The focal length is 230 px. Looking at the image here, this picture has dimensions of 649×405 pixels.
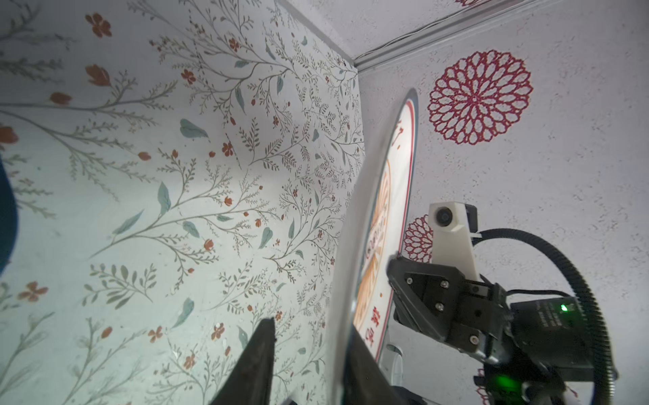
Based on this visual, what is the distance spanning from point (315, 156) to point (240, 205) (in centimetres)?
20.6

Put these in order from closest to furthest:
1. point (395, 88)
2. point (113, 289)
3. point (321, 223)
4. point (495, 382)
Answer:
point (113, 289) → point (495, 382) → point (321, 223) → point (395, 88)

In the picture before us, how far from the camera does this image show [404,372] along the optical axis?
78.1 cm

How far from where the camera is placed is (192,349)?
0.236 m

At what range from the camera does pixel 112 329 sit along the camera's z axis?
184 millimetres

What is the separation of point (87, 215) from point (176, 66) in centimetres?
15.7

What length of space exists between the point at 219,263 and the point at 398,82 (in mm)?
682

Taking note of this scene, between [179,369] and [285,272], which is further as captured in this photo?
[285,272]

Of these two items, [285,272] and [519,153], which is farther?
[519,153]

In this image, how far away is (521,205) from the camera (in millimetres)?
555

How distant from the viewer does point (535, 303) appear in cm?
23.7

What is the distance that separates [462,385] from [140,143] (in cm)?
97.0

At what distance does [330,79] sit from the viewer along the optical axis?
0.522 meters

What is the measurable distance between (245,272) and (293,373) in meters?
0.195

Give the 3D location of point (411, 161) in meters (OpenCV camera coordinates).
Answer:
(0.089, -0.031, 0.191)

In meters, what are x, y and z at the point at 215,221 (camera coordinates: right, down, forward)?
(-0.104, 0.023, 0.263)

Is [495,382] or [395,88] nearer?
[495,382]

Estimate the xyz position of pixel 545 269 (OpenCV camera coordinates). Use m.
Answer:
(0.582, 0.157, 0.547)

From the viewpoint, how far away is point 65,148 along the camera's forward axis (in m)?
0.167

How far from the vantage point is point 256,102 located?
0.325 metres

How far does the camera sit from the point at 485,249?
609 mm

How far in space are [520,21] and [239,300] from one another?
2.591 ft

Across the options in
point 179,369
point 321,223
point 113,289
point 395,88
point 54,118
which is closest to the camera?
point 54,118
